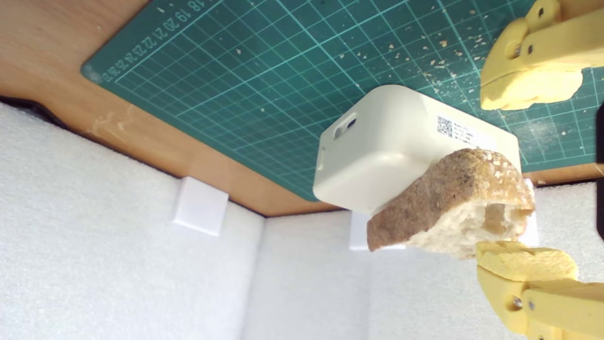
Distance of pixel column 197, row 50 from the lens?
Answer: ~25.3 cm
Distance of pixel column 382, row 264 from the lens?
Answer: ~43.7 cm
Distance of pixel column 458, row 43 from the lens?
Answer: ~20.9 cm
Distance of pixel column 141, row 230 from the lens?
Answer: ~44.2 cm
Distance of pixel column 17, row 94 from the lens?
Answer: ~35.8 cm
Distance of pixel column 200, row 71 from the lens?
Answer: ~27.3 cm
